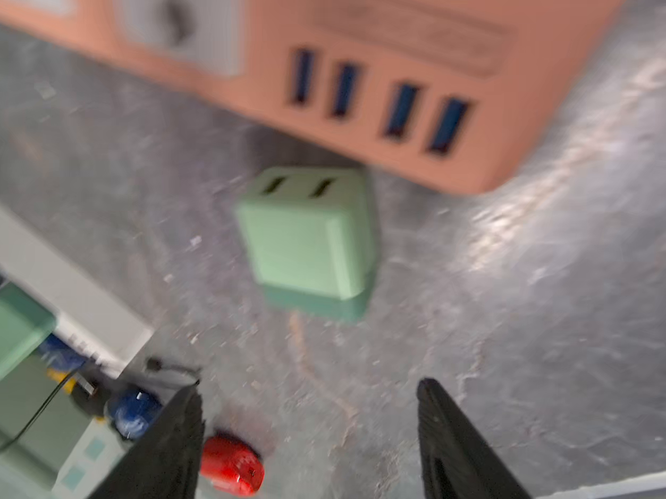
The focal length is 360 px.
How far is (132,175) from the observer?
16.8 cm

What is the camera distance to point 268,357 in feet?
0.770

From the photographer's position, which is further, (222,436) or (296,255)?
(222,436)

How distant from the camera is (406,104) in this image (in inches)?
2.79

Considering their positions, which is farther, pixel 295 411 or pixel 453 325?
pixel 295 411

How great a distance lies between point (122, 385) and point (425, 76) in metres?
0.501

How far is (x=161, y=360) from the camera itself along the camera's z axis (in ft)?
1.064

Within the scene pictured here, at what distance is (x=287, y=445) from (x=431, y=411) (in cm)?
27.4

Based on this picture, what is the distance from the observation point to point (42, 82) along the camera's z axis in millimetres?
149

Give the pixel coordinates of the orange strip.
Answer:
[356, 15]

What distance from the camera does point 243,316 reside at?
8.36 inches

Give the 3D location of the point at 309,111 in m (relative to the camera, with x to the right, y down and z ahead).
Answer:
(-0.006, -0.030, 0.079)

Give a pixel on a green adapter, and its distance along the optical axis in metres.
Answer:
(309, 241), 0.115 metres

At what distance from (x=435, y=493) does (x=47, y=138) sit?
223mm

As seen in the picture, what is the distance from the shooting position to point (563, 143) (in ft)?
0.308

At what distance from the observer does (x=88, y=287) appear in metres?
0.266

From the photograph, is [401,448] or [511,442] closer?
[511,442]

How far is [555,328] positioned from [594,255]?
0.033 meters

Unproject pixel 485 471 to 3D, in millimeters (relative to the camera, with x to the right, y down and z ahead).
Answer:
(28, 38, 72)
